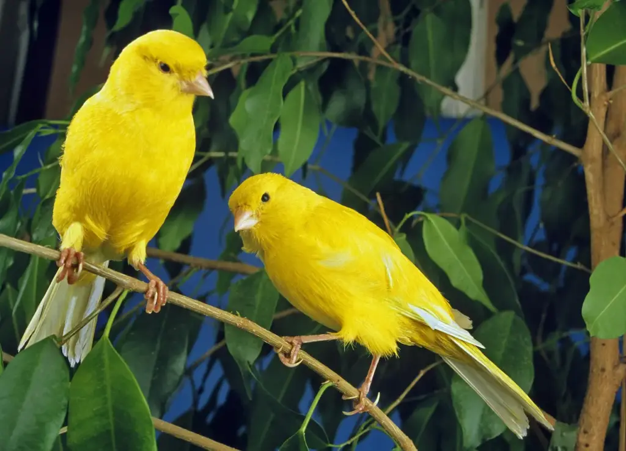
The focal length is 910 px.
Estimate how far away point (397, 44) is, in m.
0.393
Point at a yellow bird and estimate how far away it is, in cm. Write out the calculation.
Position in the image: (121, 178)
Edge pixels: (63, 352), (174, 32)
Apparent size = sqrt((174 - 63)**2 + (352 - 32)**2) = 339 px
Actual size ~ 11.5 cm
Depth = focal length * actual size / apparent size = 910 * 11.5 / 339 = 30.9 cm
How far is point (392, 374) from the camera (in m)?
0.385
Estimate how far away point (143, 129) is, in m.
0.305
